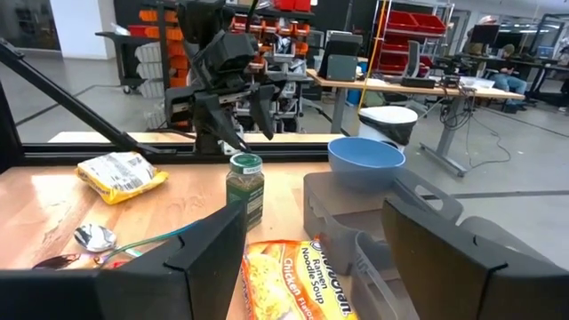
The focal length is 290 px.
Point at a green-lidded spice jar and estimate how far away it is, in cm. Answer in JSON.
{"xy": [245, 178], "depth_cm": 38.3}
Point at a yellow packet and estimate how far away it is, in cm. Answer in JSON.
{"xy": [119, 173], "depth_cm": 47.6}
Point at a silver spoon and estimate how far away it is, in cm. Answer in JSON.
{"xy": [95, 238], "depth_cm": 36.3}
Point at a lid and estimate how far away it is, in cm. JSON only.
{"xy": [394, 115], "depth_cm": 211.0}
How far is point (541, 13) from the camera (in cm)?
471.6
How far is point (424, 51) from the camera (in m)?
4.81
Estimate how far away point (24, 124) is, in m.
2.68
